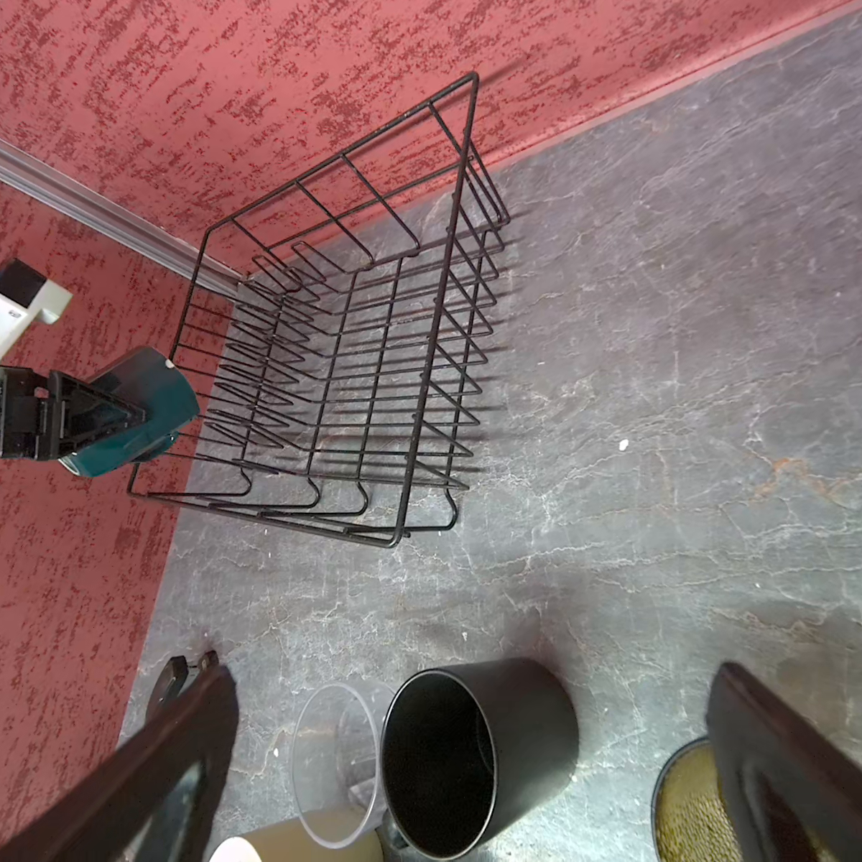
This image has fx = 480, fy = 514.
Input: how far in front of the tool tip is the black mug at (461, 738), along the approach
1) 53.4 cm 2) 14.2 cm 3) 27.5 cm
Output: 2
